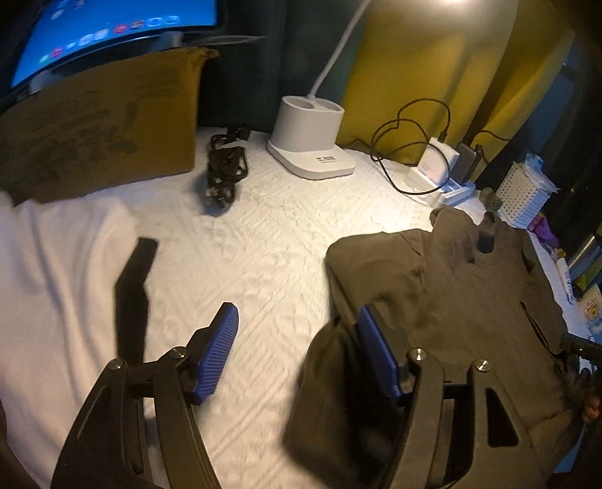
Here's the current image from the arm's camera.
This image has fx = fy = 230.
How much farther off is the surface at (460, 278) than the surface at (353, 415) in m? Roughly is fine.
approximately 0.10 m
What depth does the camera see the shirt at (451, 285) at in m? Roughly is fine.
approximately 0.19 m
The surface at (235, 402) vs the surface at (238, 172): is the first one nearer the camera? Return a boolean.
true
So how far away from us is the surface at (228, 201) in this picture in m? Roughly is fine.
approximately 0.19 m
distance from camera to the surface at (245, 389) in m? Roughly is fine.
approximately 0.11 m
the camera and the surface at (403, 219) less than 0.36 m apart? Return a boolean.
true
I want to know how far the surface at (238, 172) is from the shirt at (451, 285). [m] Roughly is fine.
approximately 0.23 m
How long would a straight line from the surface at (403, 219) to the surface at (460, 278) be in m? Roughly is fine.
approximately 0.10 m
